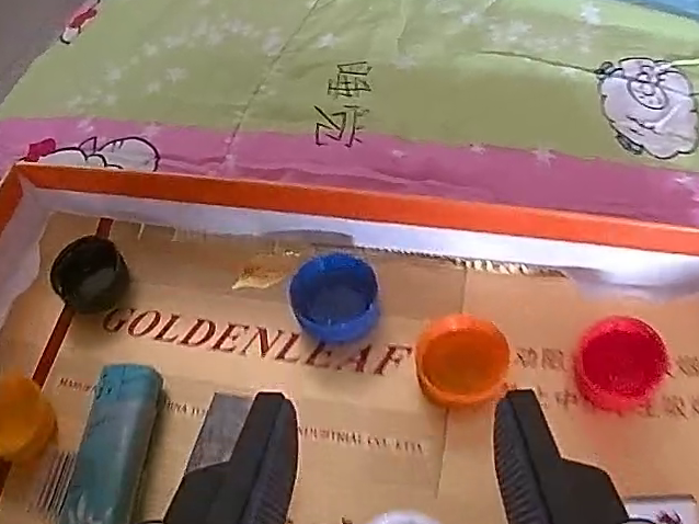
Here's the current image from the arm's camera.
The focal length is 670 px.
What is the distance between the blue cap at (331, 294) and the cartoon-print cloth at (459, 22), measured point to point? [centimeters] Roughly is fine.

19 centimeters

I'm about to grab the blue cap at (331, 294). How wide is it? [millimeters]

30 millimeters

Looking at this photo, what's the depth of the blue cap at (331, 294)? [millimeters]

230 millimeters

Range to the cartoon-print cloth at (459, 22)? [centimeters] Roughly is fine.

35 centimeters

